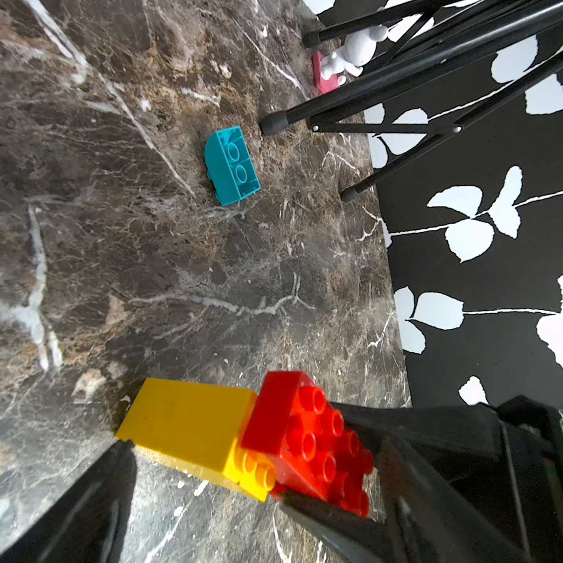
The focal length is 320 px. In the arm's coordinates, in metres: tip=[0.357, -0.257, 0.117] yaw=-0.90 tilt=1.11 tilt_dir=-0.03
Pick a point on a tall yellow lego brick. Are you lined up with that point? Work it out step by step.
Tall yellow lego brick: pixel (184, 425)
Where the gripper would land if lowered straight down: (90, 421)
Gap right in the picture ≈ 0.018 m
Gap up in the picture ≈ 0.000 m
Picture right, in the arm's axes = (cos(yaw), sin(yaw)) = (cos(-0.90), sin(-0.90)) = (0.622, -0.783)
Picture up, in the arm's axes = (-sin(yaw), cos(yaw)) = (0.783, 0.622)
Move = gap right * picture right + gap up * picture up = 0.018 * (0.622, -0.783) + 0.000 * (0.783, 0.622) = (0.011, -0.014) m
New position = tip + move = (0.357, -0.257) + (0.011, -0.014) = (0.368, -0.271) m
Length of the move = sqrt(0.011^2 + (-0.014)^2) = 0.018 m
Lined up (within 0.02 m)? 0.018 < 0.02, so yes
